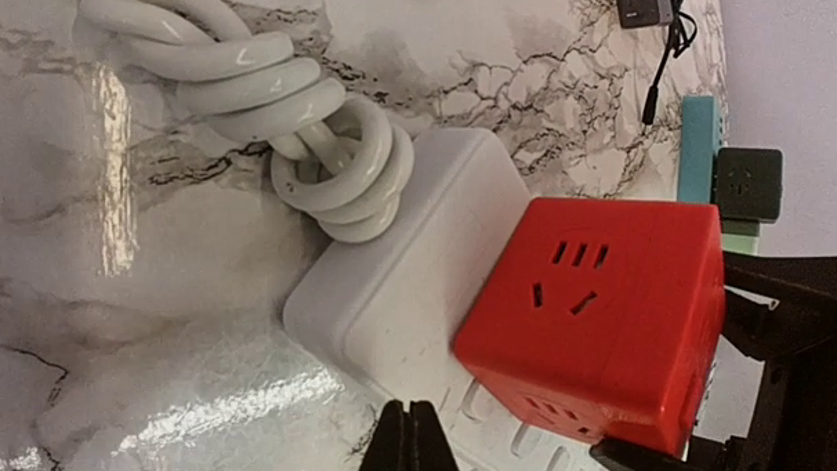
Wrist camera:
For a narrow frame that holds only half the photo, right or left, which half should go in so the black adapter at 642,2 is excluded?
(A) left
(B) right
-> A
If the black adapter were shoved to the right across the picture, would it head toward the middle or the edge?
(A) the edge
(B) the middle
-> A
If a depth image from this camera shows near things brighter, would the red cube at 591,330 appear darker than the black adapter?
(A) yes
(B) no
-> B
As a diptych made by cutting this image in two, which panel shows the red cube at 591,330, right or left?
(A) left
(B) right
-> B
